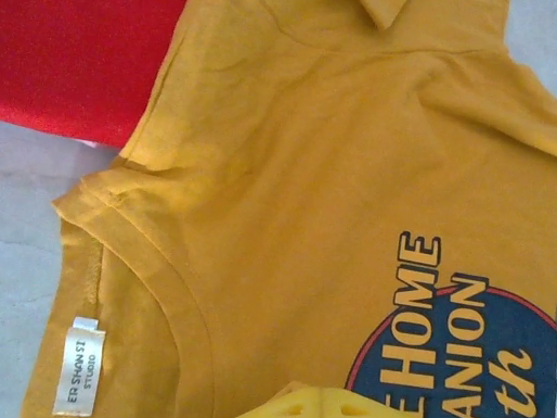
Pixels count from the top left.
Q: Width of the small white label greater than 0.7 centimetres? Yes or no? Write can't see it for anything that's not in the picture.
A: yes
